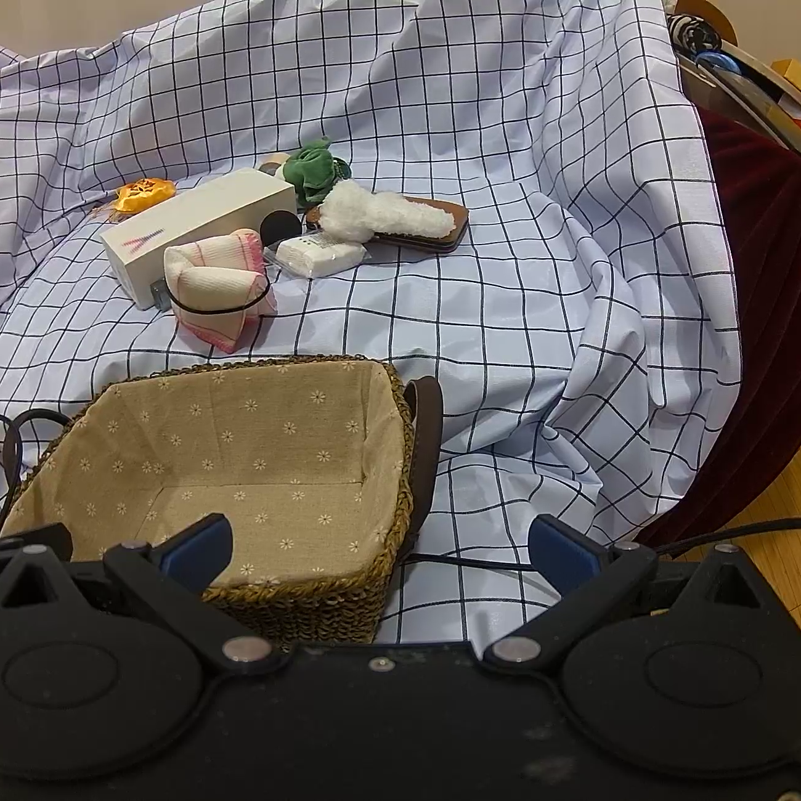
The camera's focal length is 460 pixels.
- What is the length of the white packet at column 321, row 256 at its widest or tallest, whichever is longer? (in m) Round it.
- close to 0.07 meters
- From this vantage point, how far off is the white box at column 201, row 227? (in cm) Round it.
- 36 centimeters or so.
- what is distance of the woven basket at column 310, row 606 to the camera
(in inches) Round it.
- It's roughly 7 inches from the lens.
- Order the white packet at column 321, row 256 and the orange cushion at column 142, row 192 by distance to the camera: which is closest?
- The nearer one is the white packet.
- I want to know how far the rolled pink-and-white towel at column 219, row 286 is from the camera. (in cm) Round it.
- Estimated at 28 centimeters.
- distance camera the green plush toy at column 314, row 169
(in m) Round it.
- About 0.42 meters from the camera.
